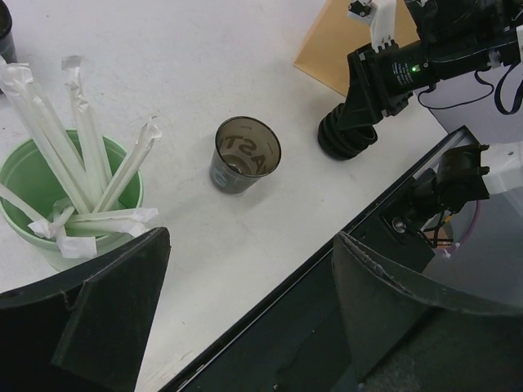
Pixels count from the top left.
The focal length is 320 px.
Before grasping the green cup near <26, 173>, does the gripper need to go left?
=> Yes.
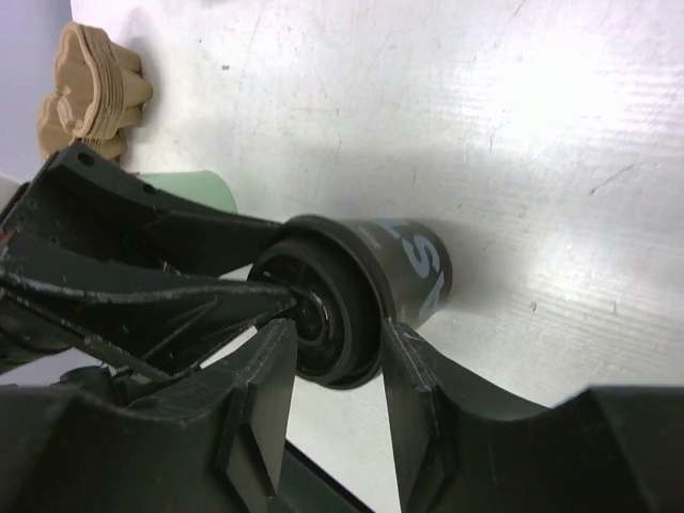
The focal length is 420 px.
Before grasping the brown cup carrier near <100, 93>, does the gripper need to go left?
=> Yes.
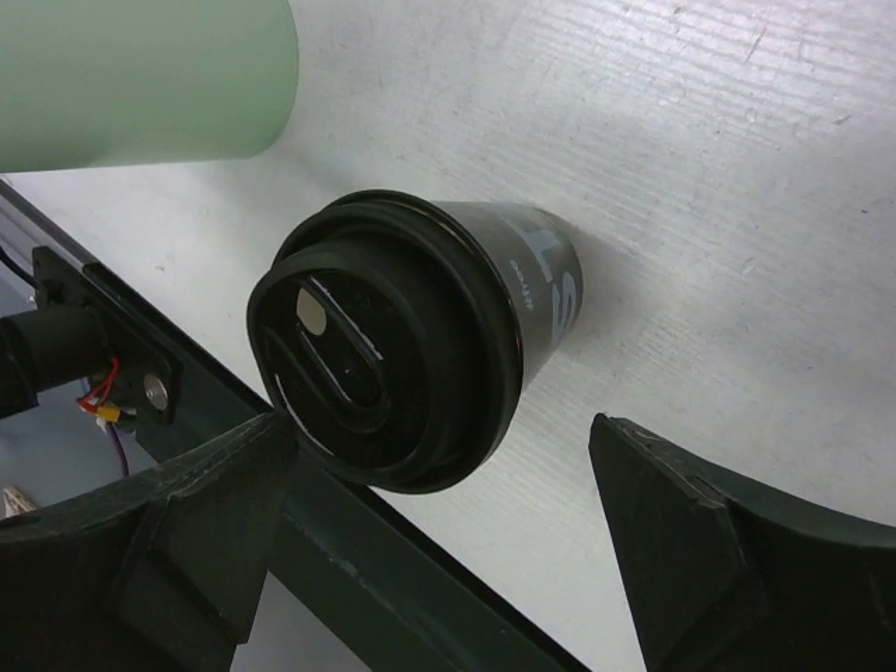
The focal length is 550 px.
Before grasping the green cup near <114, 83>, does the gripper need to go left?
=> Yes.
